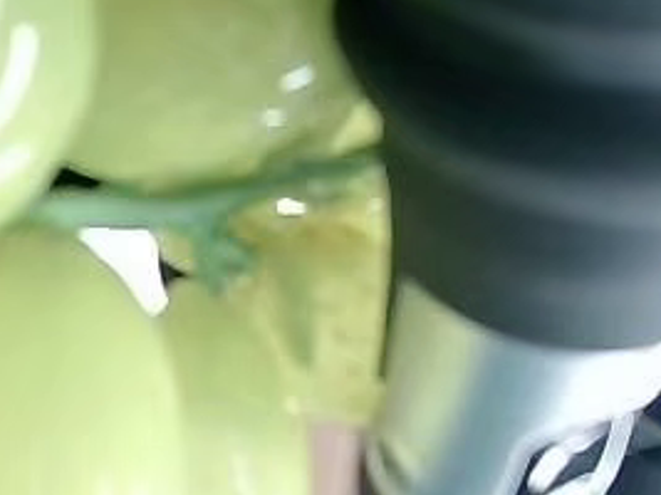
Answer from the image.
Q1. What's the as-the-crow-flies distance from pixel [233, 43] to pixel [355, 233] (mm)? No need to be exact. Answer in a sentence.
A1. It's about 47 millimeters.

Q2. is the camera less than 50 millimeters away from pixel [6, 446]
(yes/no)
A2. No.

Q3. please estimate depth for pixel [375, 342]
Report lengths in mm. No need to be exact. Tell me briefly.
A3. 104 millimeters from the camera.

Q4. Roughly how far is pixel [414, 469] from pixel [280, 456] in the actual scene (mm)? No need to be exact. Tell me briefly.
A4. Around 16 millimeters, point to point.

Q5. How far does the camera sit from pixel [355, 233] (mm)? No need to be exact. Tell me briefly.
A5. About 109 millimeters.

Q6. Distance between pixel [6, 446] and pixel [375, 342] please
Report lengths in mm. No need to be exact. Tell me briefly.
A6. Around 54 millimeters, point to point.

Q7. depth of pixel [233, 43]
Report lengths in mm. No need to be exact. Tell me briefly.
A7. Approximately 66 millimeters.

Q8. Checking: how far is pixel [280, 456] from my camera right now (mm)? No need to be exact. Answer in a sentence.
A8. The camera is 93 millimeters from pixel [280, 456].

